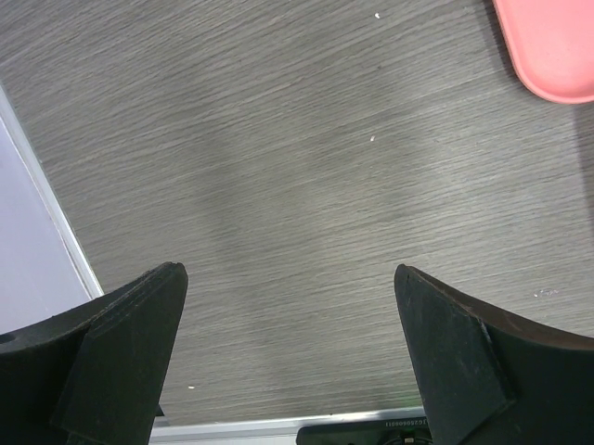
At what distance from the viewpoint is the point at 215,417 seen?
0.350 meters

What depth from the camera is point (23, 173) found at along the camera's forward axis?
0.332 metres

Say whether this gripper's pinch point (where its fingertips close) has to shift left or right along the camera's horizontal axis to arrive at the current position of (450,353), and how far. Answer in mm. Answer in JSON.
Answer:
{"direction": "right", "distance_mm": 44}

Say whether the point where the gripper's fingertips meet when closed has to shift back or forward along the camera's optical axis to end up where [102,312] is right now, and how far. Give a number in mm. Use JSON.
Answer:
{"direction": "back", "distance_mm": 60}

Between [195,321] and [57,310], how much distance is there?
158mm

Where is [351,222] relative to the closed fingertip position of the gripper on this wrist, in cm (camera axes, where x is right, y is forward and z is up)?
(4.1, 11.0, 1.9)

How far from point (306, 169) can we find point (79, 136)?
0.188 m

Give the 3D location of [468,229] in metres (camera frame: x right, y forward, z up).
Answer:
(0.114, 0.242, -0.003)

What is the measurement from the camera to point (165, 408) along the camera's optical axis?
36.2 cm

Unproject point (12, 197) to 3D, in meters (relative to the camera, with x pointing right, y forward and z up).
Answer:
(-0.274, 0.346, 0.026)

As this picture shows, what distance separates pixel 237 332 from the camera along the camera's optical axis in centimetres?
31.2

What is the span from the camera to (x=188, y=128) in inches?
10.47

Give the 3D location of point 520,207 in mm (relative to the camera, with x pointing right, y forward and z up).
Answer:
(142, 230, 11)

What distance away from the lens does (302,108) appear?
243 mm

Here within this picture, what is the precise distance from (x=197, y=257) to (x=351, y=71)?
0.183m

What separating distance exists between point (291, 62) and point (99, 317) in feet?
0.660

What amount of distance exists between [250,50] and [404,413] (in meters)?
0.305

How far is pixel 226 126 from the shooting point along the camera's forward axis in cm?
25.9

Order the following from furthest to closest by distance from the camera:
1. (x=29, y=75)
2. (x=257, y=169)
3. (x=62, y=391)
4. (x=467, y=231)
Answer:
(x=29, y=75) → (x=257, y=169) → (x=467, y=231) → (x=62, y=391)

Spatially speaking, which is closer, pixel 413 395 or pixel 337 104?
pixel 337 104

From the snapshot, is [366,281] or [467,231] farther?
[366,281]

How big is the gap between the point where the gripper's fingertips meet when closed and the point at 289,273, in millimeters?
135

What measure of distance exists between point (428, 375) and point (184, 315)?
0.829 feet

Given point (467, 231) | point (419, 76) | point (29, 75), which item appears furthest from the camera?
point (29, 75)

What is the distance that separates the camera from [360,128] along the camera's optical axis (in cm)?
23.8

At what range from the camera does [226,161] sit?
0.267m

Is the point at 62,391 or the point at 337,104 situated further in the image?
the point at 337,104
